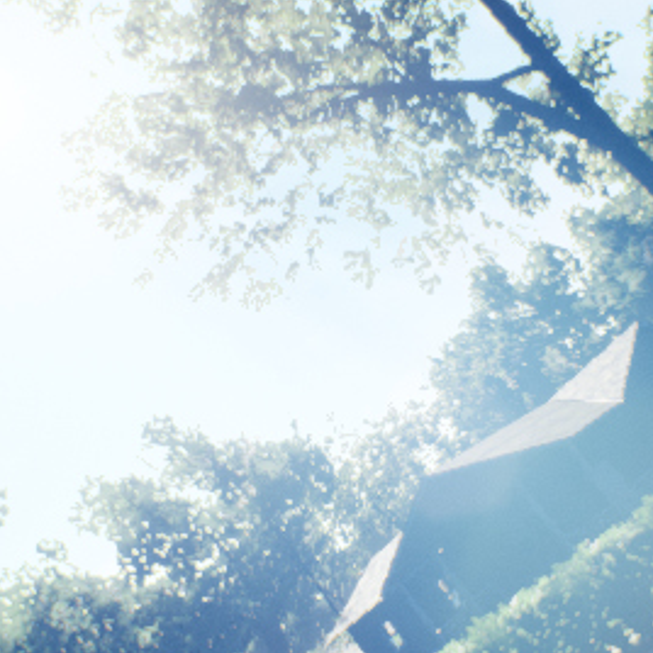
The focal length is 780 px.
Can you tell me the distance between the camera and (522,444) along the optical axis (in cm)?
2615

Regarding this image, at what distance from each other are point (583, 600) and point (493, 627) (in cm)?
232

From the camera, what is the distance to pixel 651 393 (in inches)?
1195

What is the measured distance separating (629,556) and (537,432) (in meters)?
11.3

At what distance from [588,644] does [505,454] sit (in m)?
9.90

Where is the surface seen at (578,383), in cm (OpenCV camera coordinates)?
(1106, 259, 3355)

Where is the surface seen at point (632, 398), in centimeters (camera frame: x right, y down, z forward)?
(1170, 281, 2923)

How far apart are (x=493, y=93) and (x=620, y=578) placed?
37.2 ft

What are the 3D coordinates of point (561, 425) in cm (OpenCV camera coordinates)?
(832, 354, 2700)

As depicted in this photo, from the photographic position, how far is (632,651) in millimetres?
15911

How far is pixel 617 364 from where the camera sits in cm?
3065

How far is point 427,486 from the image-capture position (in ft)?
94.3

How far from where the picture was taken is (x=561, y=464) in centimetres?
3060

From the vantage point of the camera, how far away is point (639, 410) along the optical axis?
28882 millimetres

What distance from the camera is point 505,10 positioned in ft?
54.9

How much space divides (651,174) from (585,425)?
422 inches

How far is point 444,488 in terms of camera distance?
28316 mm

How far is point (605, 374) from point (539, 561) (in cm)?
834
